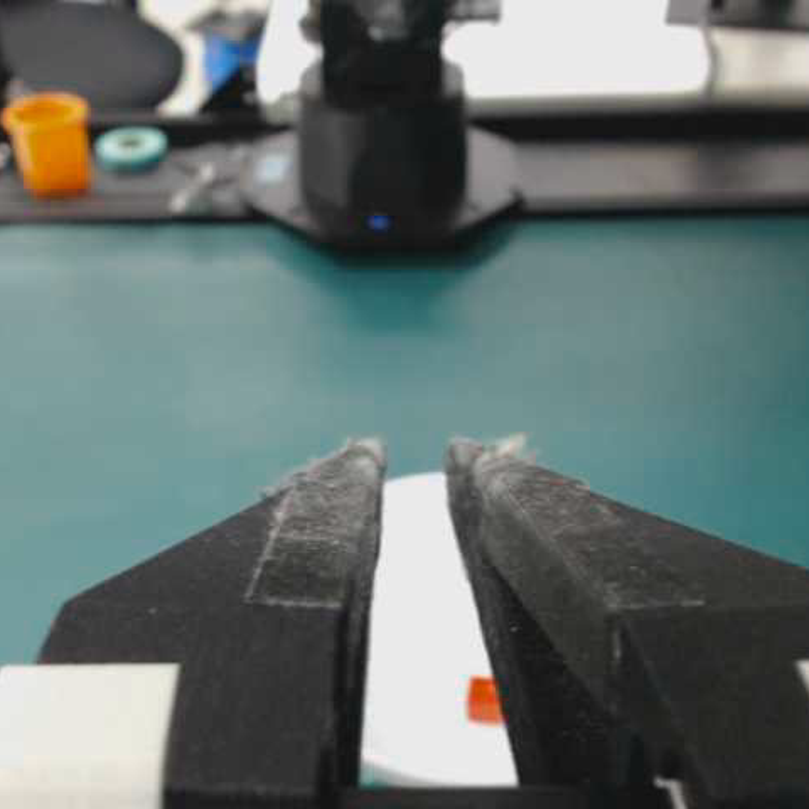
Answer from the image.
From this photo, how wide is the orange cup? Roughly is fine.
For the orange cup, the width is 56 millimeters.

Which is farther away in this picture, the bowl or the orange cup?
Of the bowl and the orange cup, the one with the larger depth is the orange cup.

